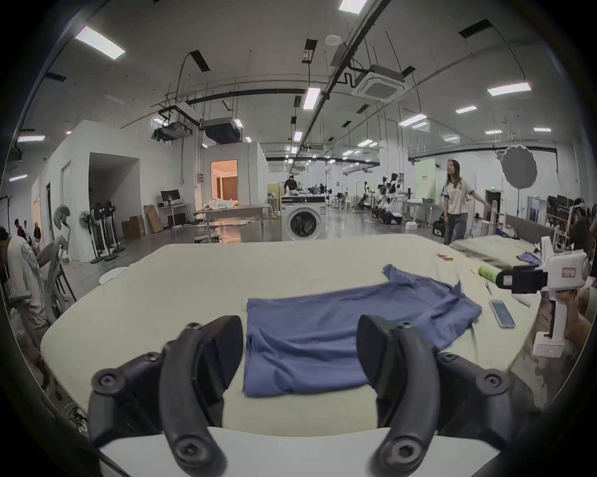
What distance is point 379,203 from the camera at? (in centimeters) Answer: Around 574.0 cm
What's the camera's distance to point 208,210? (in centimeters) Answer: Around 204.9 cm
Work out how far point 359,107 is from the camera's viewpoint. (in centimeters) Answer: Around 669.1 cm
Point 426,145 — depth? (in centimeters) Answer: Around 779.9 cm
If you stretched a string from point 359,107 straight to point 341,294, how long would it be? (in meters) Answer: Around 9.428 m
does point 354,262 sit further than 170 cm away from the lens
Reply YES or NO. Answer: NO
